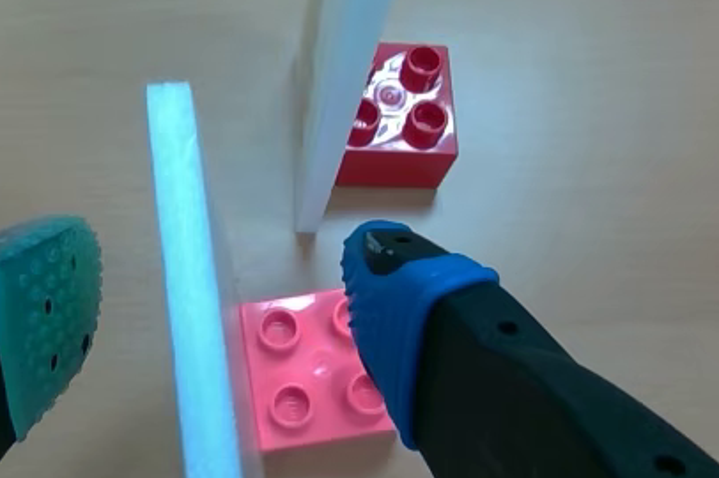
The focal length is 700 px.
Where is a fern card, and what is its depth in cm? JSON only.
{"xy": [363, 2], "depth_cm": 9.2}
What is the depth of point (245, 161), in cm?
18.8
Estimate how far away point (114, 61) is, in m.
0.199
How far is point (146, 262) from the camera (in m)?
0.178
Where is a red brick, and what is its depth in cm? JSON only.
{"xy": [408, 123], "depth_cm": 16.6}
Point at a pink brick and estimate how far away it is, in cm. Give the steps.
Location: (310, 377)
Endpoints: (294, 296), (320, 442)
Apparent size = sqrt((320 - 294)^2 + (442 - 296)^2) = 148 px
Real size: about 3.3 cm
Distance = focal length * real size / apparent size = 700 * 3.3 / 148 = 15.6 cm
